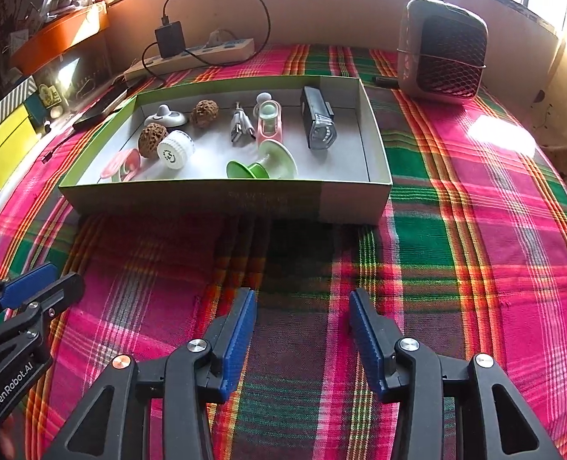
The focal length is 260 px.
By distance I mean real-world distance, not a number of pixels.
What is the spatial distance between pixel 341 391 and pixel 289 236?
0.294 ft

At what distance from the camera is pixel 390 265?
0.137 m

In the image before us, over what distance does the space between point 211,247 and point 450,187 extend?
0.175 meters

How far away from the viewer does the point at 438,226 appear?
15.0 centimetres

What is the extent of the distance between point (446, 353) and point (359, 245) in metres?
0.079

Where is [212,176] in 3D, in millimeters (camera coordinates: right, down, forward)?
(-53, -40, 188)

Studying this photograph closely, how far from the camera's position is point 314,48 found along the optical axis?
0.398 metres

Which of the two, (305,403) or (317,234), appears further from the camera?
(317,234)

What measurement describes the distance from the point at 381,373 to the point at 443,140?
0.227m

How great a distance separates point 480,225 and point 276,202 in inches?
5.65

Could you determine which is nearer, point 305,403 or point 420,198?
point 305,403

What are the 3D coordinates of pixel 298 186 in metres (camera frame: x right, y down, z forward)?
(0.008, -0.022, 0.132)

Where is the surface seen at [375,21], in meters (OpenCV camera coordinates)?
(0.167, -0.399, 0.355)

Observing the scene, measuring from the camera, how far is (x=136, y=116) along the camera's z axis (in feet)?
0.790

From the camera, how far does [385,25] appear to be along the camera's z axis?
357 millimetres

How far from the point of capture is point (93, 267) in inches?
5.84

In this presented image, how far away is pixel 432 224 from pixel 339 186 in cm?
7.4

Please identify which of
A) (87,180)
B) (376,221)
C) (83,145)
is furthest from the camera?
(83,145)

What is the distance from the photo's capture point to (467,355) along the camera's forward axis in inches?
3.94

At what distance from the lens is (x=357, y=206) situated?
140 millimetres

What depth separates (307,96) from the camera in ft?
0.651

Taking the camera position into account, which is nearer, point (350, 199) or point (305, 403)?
point (305, 403)

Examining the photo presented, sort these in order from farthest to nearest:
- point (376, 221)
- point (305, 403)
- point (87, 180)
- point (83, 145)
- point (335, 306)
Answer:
point (83, 145)
point (87, 180)
point (376, 221)
point (335, 306)
point (305, 403)
